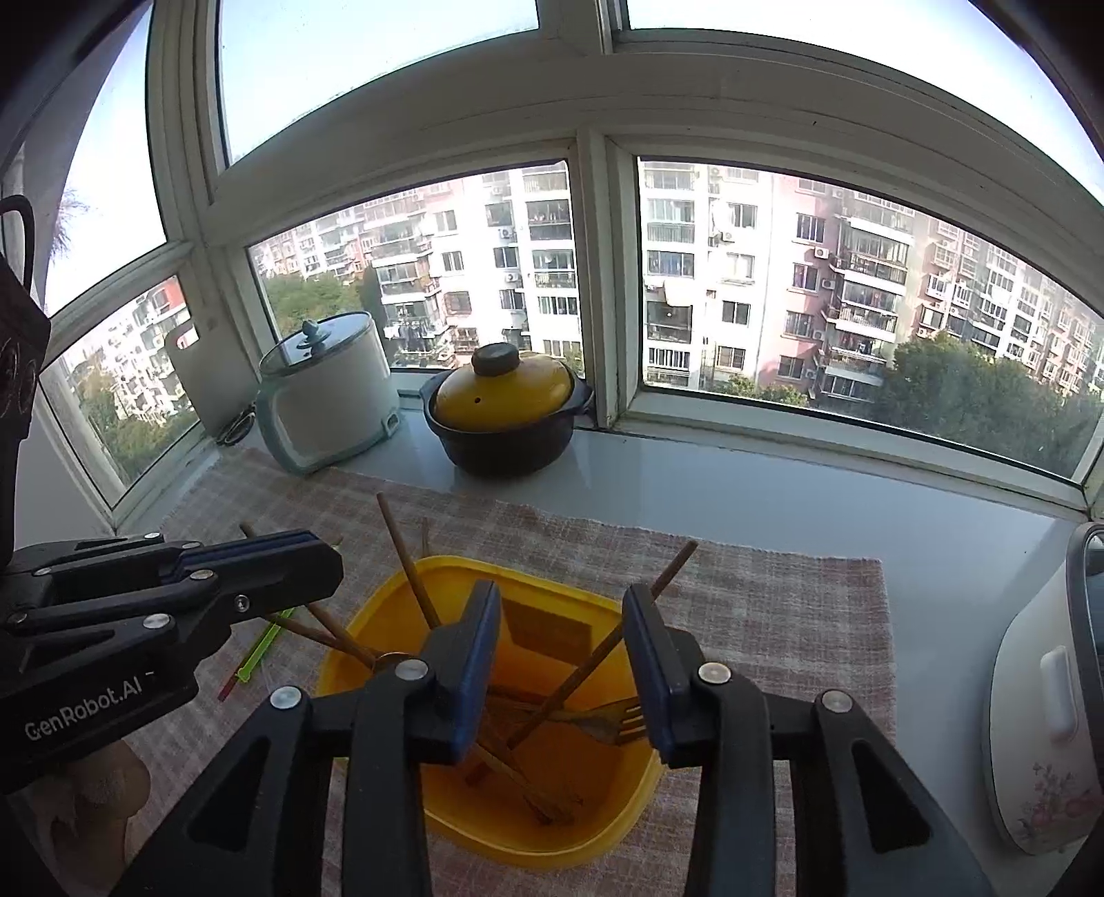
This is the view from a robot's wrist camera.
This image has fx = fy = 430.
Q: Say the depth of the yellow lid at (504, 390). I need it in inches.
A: about 15.9 in
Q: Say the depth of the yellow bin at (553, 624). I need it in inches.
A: about 7.9 in
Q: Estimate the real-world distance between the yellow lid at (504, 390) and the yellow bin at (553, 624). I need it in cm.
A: about 26.1 cm
